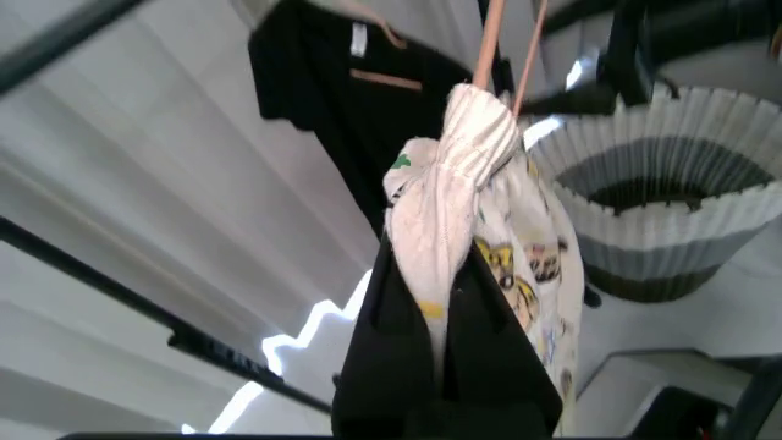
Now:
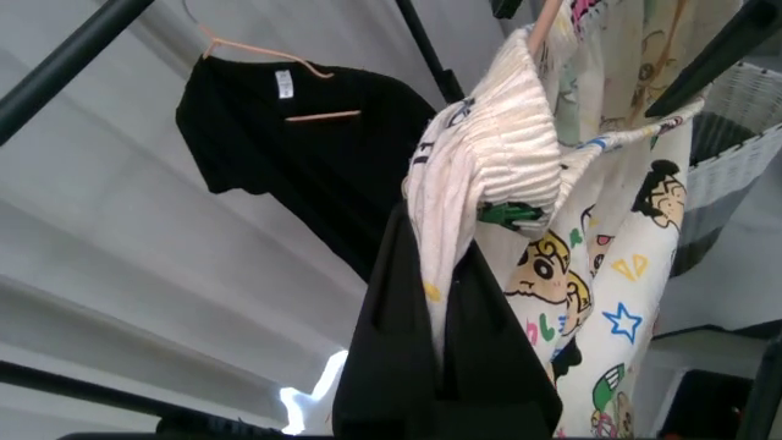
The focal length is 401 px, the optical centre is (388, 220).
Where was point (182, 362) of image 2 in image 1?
[184, 287]
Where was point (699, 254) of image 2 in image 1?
[694, 285]
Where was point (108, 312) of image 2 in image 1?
[126, 224]
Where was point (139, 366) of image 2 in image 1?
[144, 282]
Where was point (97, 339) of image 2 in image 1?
[111, 247]
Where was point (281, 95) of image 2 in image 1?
[353, 48]
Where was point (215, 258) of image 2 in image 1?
[236, 194]
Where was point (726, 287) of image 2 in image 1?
[713, 321]
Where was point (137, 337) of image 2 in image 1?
[147, 255]
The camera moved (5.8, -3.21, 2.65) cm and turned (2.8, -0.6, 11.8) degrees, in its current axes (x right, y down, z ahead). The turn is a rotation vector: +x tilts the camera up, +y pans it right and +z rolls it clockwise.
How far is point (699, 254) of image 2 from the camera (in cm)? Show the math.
Same point in image 1: (694, 285)
Lens distortion: small
With the camera's turn undone = (694, 285) rotated by (-2.8, 0.6, -11.8) degrees = (711, 240)
Shift in y = 240 - 254 = -14 px
Pixels from centre = 240 - 220 = 20 px
Depth = (focal length * move down - pixels from centre * move ahead) / shift = (401 * (-3.21) - 20 * 2.65) / (-14) = (-1287.21 - 53) / (-14) = -1340.21 / (-14) = 95.7 cm
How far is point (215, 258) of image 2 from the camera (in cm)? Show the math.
Same point in image 1: (236, 194)
Lens distortion: small
With the camera's turn undone = (236, 194) rotated by (-2.8, 0.6, -11.8) degrees = (241, 245)
Shift in x = 241 - 215 = 26 px
Pixels from centre = 241 - 388 = -147 px
Depth = (focal length * move right - pixels from centre * move ahead) / shift = (401 * 5.8 - (-147) * 2.65) / 26 = (2325.8 - (-389.55)) / 26 = 2715.35 / 26 = 104.4 cm
